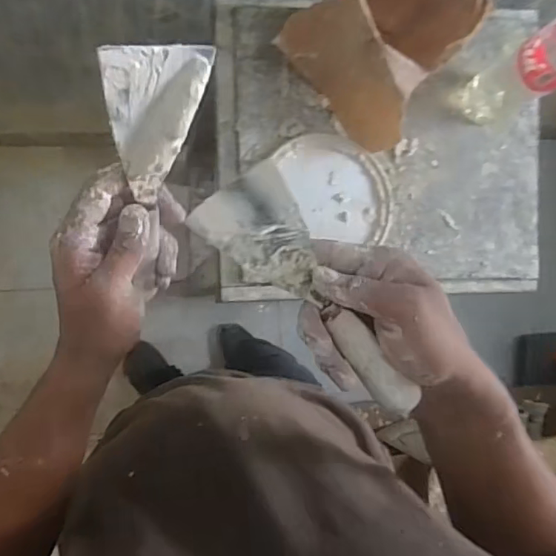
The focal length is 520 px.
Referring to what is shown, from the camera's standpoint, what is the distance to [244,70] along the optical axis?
688mm

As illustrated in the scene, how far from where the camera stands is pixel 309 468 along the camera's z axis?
1.089 ft

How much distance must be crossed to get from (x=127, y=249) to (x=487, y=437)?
0.26 m

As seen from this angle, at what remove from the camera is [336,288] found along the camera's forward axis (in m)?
0.32

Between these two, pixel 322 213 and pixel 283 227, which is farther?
pixel 322 213

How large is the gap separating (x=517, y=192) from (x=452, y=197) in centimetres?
10.0

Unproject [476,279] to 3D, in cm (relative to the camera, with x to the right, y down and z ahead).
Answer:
(26.9, 0.7, 74.7)

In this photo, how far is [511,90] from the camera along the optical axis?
0.73 meters

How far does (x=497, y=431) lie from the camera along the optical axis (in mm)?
347

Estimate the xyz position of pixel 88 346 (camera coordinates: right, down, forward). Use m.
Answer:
(-0.119, 0.044, 0.315)

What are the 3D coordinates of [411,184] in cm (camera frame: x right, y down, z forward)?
(17.3, -11.9, 72.4)

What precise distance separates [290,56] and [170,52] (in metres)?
0.42

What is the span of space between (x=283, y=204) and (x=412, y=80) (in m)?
0.34

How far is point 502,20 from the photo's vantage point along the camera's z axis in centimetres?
77.5

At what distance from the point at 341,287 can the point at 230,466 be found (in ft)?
0.45

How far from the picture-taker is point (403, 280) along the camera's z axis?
1.073 ft

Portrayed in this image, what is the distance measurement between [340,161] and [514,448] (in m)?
0.44

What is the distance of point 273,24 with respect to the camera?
2.280ft

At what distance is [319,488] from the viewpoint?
309 mm
